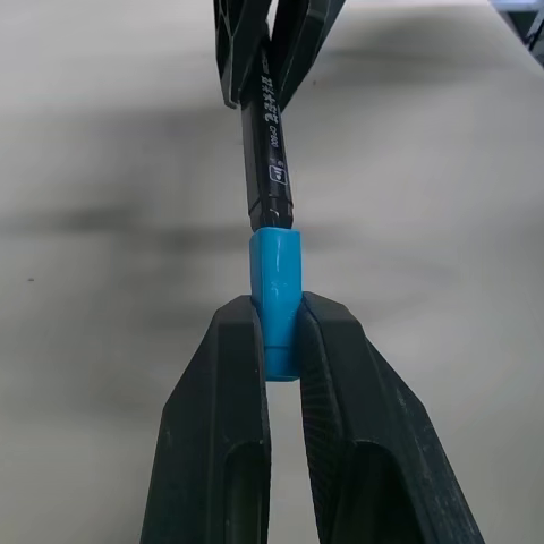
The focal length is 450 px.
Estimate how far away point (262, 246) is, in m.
0.100
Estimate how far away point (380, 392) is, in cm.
6.6
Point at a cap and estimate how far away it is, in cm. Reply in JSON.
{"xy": [275, 296], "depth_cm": 9.6}
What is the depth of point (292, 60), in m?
0.122
